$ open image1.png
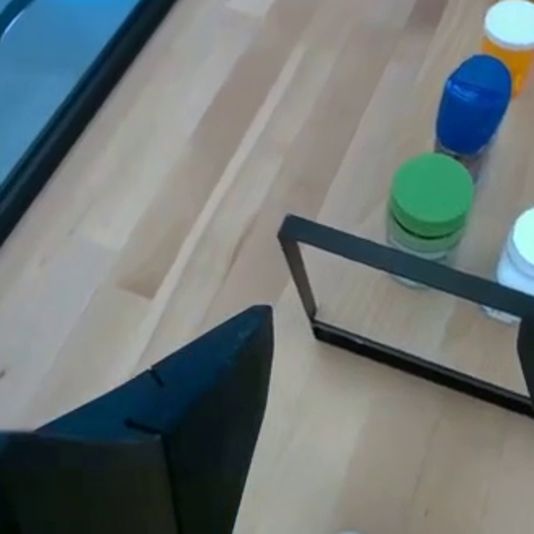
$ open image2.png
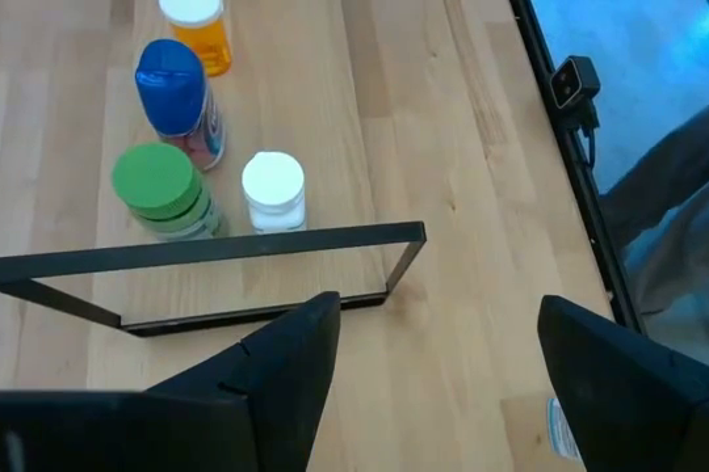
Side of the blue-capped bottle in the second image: left.
